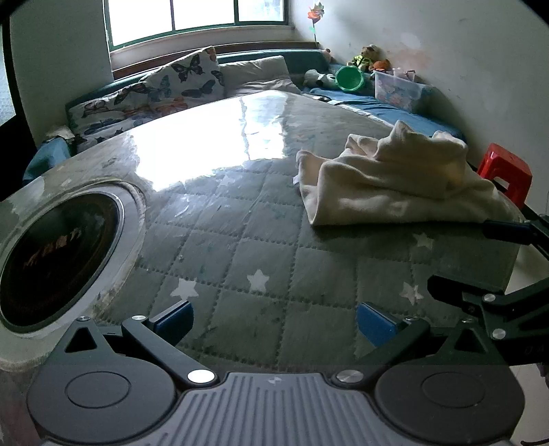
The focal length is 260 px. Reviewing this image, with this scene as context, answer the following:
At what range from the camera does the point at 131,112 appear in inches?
53.28

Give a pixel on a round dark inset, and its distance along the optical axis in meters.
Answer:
(58, 257), 0.222 meters

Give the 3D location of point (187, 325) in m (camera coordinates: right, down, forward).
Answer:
(-0.046, 0.044, 0.121)

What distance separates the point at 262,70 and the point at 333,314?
81.77 inches

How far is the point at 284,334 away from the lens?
168 mm

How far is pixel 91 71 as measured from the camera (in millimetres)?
1176

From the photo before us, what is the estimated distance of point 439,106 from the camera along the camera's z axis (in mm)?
1474

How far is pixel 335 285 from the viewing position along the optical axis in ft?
0.643

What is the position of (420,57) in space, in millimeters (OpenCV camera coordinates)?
(1131, -1430, 1365)

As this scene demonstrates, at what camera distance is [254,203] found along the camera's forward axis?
269 millimetres

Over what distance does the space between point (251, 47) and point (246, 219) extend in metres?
2.529

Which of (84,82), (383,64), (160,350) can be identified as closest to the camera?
(160,350)

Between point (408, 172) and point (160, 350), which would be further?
point (408, 172)

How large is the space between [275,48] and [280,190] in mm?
2605

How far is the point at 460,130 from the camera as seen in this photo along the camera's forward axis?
141.0 cm

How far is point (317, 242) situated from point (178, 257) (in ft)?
0.415

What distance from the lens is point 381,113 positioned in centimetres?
144.1

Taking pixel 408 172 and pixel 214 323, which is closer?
pixel 214 323
